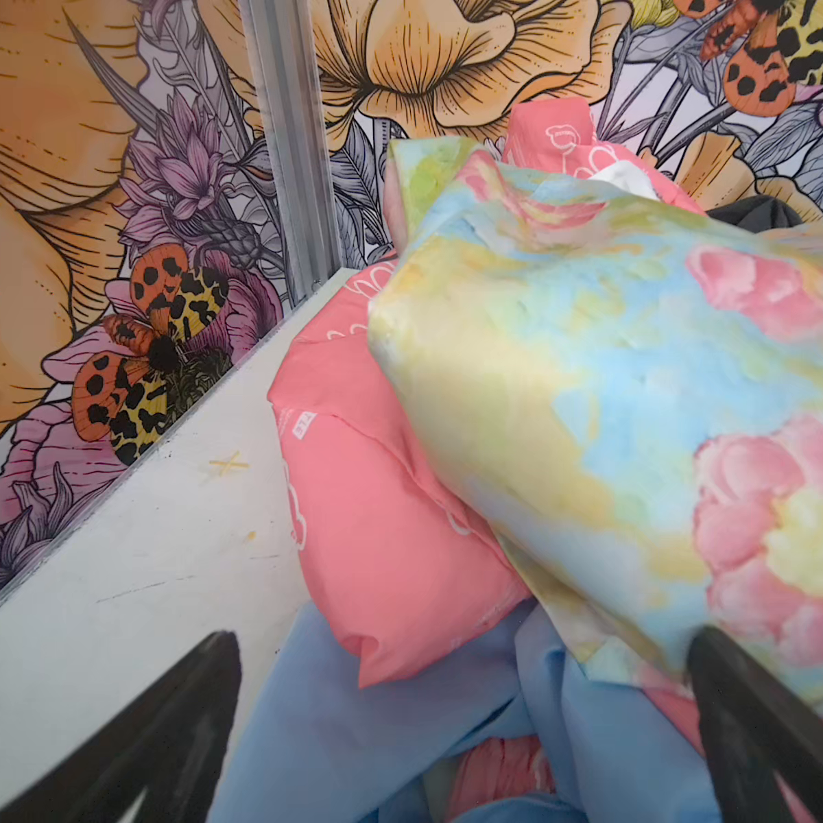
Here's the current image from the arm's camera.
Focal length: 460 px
(1) The cloth @ (412,581) on the left side of the tool?
Solution: Yes.
(2) How far must the end effector move forward until its tips are level with the cloth @ (412,581)?
Solution: 46mm.
